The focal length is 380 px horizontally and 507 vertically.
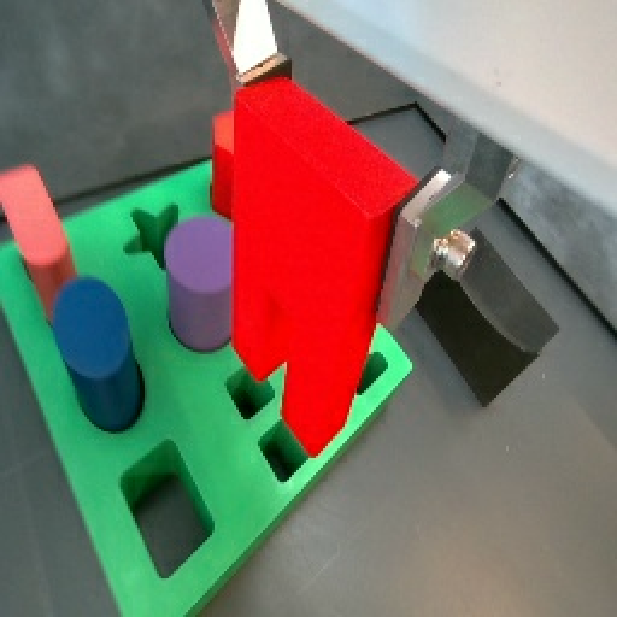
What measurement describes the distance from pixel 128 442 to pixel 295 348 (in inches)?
5.44

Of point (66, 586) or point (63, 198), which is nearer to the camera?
point (66, 586)

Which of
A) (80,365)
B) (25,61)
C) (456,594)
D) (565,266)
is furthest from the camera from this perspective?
(565,266)

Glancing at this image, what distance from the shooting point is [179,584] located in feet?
0.665

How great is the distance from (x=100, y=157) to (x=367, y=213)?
1.172 feet

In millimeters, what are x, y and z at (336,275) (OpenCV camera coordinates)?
(11, -8, 118)

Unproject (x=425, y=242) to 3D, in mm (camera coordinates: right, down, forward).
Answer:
(34, -14, 102)

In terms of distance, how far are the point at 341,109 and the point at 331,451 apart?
38.4cm

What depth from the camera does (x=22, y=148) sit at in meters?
0.334

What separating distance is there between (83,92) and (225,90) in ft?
0.479

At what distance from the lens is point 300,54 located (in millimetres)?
471

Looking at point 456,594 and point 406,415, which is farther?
point 406,415

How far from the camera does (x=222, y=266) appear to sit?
0.796 ft

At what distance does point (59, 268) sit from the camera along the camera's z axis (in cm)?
22.0

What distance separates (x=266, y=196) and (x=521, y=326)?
372 mm

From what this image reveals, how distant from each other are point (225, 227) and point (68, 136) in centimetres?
20.9

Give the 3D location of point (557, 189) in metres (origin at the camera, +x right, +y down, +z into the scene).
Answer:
(0.341, -0.122, 0.496)

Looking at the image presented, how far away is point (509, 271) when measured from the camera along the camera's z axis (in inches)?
16.27

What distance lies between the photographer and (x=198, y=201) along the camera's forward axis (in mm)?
332

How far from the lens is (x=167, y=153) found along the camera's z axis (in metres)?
0.403

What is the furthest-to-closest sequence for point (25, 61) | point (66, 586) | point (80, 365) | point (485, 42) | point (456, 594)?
point (25, 61)
point (456, 594)
point (66, 586)
point (80, 365)
point (485, 42)

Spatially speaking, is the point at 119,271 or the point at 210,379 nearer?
the point at 210,379

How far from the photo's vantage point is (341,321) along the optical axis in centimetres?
12.4
